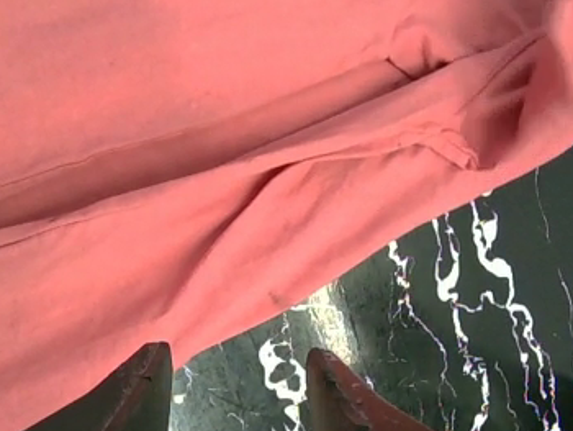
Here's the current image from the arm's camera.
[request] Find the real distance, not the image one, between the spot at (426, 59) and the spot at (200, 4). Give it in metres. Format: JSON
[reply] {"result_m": 0.142}
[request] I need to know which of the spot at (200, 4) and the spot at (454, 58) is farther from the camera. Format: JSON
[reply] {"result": "spot at (454, 58)"}
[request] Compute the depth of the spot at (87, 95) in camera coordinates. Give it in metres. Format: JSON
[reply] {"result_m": 0.295}
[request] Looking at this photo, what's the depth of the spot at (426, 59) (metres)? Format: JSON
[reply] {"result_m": 0.389}
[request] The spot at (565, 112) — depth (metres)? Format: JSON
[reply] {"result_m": 0.414}
